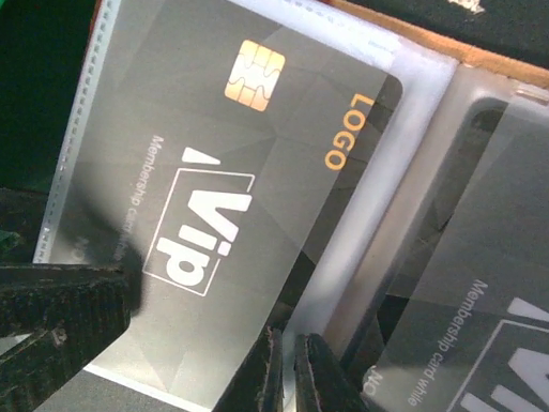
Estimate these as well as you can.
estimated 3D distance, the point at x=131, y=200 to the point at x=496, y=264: 7 cm
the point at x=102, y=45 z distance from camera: 8 cm
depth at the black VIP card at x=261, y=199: 8 cm
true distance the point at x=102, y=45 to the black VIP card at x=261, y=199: 4 cm
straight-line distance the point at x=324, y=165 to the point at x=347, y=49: 2 cm
